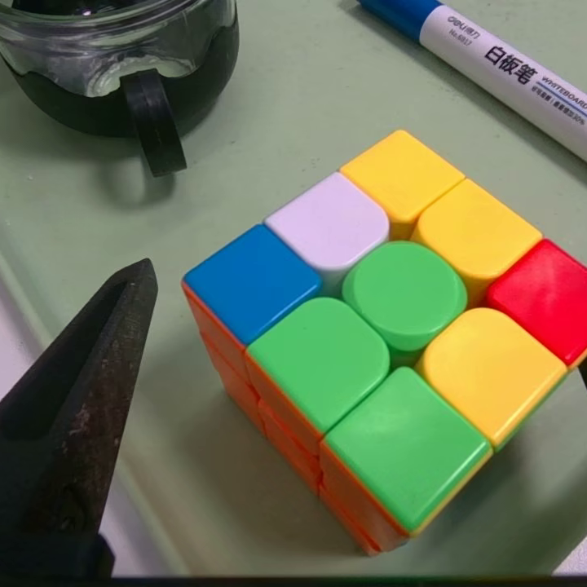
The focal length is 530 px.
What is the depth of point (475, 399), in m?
0.080
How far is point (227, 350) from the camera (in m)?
0.097
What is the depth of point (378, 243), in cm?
9.5
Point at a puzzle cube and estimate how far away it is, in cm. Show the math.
Location: (398, 316)
Edge pixels: (275, 212), (509, 439)
Apparent size = sqrt((509 - 275)^2 + (439 - 212)^2) = 326 px
Physical size: about 5.4 cm
Depth = focal length * physical size / apparent size = 530 * 5.4 / 326 = 8.8 cm
